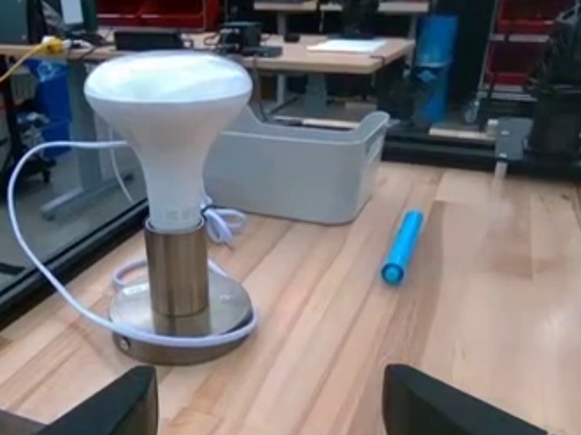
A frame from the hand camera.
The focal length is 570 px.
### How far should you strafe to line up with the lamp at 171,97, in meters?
Roughly 0.038 meters to the left for the lamp at 171,97.

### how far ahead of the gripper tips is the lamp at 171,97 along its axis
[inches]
8.4 inches ahead.

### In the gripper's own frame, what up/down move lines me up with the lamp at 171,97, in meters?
The up/down offset of the lamp at 171,97 from the tool axis, in the gripper's own frame, is 0.052 meters up.

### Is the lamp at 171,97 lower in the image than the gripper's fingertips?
No.

